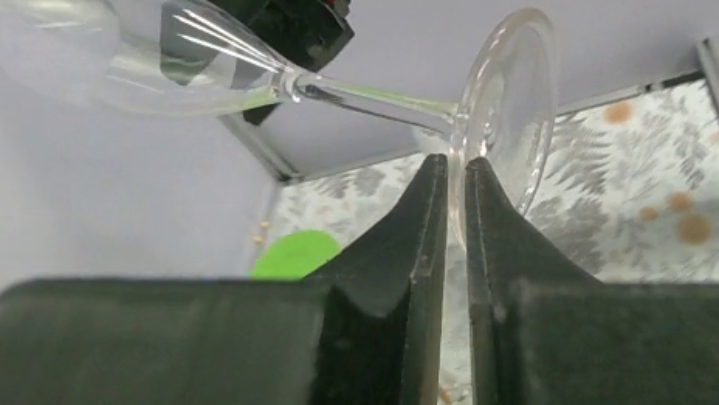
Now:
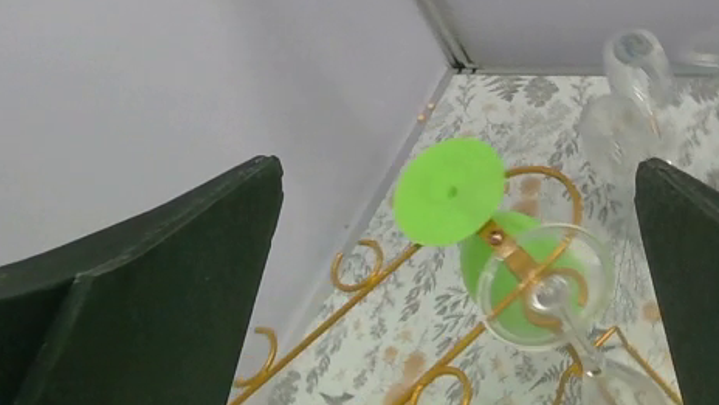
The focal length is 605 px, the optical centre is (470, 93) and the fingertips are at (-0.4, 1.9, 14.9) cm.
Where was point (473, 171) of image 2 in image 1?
[313, 257]
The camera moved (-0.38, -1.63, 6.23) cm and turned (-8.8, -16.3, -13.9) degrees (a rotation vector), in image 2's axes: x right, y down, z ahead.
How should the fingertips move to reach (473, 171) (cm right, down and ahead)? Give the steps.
Match in image 1: (313, 257)
Lens distortion: small
Corrected for the turn = (313, 257) rotated by (8.8, 16.3, 13.9) degrees = (467, 137)
Shift in y = 137 - 171 = -34 px
Pixels from centre = 137 - 93 = 44 px
Depth = (focal length * move down - pixels from centre * move ahead) / shift = (605 * (-1.63) - 44 * 6.23) / (-34) = (-986.15 - 274.12) / (-34) = -1260.27 / (-34) = 37.1 cm
Right of the camera = (x - centre x) * depth / focal length = (473 - 470) * 37.1 / 605 = 0.2 cm
Down from the camera = (y - centre y) * depth / focal length = (171 - 93) * 37.1 / 605 = 4.8 cm
From the fingertips = (right, down, depth) - fingertips = (0.2, 4.8, 37.1) - (-0.4, 1.9, 14.9) = (0.6, 2.9, 22.2) cm
If I closed now, would that point be between the fingertips? no
